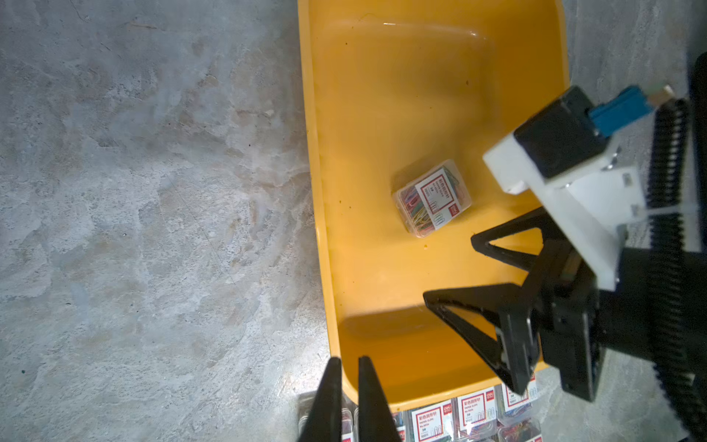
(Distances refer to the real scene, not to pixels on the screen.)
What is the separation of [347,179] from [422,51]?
0.158 metres

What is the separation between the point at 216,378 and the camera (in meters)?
0.232

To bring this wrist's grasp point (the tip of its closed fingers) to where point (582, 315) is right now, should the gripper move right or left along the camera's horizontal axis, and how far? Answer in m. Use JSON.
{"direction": "right", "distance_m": 0.115}

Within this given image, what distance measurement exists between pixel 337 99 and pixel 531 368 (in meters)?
0.255

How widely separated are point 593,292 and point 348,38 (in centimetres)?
27.9

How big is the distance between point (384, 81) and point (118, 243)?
0.947 feet

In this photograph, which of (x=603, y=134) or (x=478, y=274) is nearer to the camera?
(x=603, y=134)

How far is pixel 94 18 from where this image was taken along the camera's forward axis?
0.683 feet

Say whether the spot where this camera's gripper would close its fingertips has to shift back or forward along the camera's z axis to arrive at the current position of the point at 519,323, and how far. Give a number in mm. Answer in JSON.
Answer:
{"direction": "forward", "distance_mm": 37}

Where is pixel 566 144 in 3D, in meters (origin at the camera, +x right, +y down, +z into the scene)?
(0.108, -0.038, 0.122)

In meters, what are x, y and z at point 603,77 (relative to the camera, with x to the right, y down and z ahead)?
(0.340, -0.186, 0.330)

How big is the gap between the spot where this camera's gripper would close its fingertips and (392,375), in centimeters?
15.4

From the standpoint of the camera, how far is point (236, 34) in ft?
0.764

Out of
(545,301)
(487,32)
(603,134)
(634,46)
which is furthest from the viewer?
(634,46)

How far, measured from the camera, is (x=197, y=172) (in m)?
0.227

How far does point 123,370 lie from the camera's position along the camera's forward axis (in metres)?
0.215

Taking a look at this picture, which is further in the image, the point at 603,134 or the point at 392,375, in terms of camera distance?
the point at 392,375

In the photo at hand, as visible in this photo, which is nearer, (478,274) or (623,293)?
(623,293)

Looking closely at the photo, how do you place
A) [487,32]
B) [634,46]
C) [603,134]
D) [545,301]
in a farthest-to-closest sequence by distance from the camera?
[634,46] → [487,32] → [545,301] → [603,134]

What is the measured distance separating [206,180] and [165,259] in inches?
2.96

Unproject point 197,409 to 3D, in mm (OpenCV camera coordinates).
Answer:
(-140, 159, 229)

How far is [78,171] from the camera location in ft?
0.677

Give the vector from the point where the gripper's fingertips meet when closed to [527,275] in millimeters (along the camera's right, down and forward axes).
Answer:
(107, -23, 53)

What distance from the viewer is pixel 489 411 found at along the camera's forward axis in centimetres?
27.3

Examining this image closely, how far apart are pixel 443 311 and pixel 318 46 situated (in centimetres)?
26.1

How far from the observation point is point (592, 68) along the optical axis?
1.071 feet

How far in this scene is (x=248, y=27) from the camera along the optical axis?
235 mm
